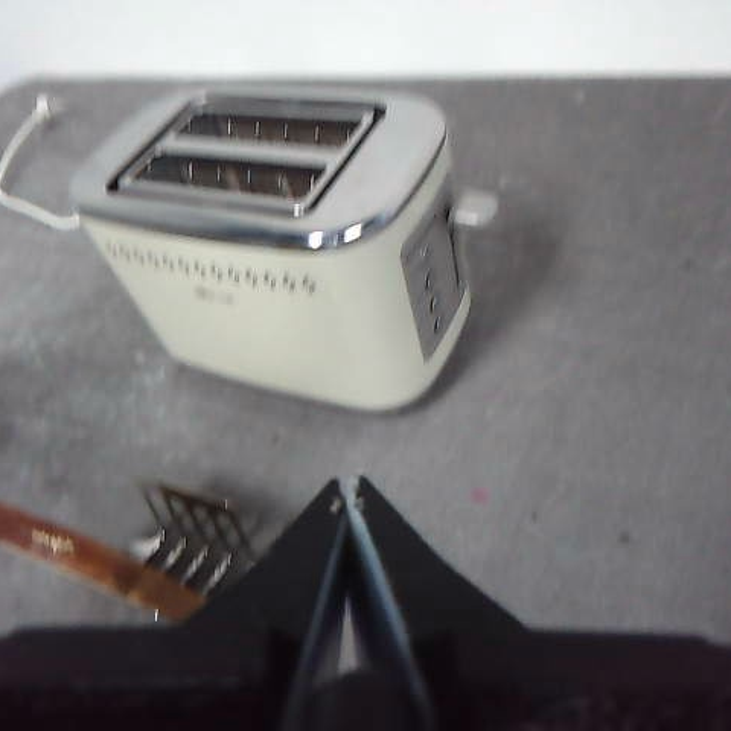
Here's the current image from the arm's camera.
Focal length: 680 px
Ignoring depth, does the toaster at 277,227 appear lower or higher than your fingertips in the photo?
Higher
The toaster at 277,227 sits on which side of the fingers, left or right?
Left
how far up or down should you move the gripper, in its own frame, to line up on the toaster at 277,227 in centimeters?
0.5 cm up
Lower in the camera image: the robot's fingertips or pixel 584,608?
Pixel 584,608
